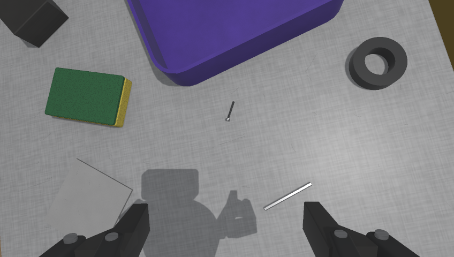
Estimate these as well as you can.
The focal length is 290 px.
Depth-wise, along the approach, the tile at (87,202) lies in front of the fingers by 212 mm.
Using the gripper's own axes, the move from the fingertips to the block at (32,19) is 252 mm left, 123 mm up and 276 mm forward.
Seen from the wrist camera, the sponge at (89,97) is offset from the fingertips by 172 mm left.
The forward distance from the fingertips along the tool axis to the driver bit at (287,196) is 179 mm.
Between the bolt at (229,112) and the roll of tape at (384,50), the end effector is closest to the bolt.
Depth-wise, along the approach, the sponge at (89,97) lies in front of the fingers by 239 mm.
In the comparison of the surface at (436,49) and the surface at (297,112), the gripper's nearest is the surface at (297,112).
